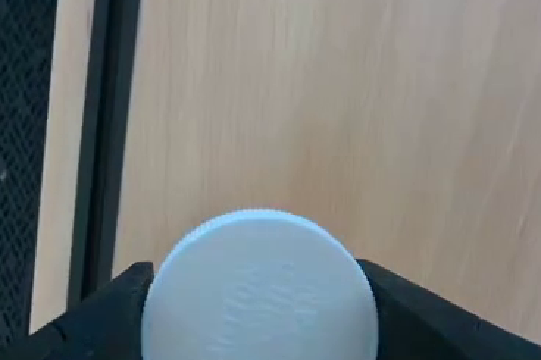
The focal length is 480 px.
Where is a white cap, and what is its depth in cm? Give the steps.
Position in the image: (260, 328)
Edge pixels: (143, 333), (377, 333)
Apparent span = 377 - 143 = 234 px
True span ≈ 4.2 cm
Distance = focal length · true span / apparent span = 480 · 4.2 / 234 = 8.6 cm
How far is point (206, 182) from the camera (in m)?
0.16
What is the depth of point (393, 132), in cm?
14.7
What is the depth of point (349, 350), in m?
0.09
